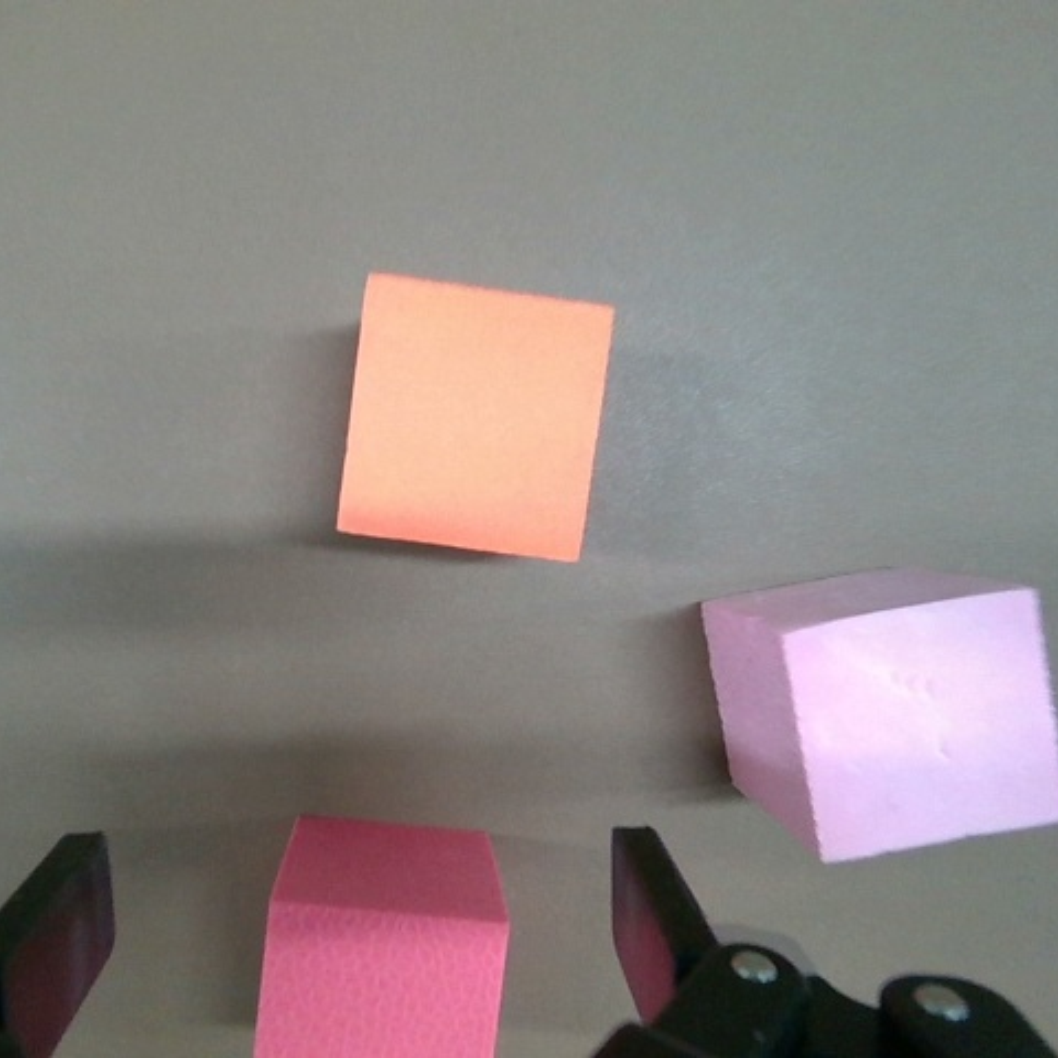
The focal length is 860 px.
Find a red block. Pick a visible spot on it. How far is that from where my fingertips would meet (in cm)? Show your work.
Where the fingertips would meet: pixel (363, 843), depth ≈ 16.4 cm
Red block: pixel (384, 959), depth ≈ 20.7 cm
Forward = object depth - fingertip depth = 20.7 - 16.4 = 4.3 cm
Right of the fingertips ≈ 0.2 cm
Down from the fingertips ≈ 4.5 cm
Distance = √(forward² + right² + down²) = √(4.3² + 0.2² + 4.5²) = 6.2 cm
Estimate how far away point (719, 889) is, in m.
0.266
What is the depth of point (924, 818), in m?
0.201
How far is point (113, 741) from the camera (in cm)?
26.3
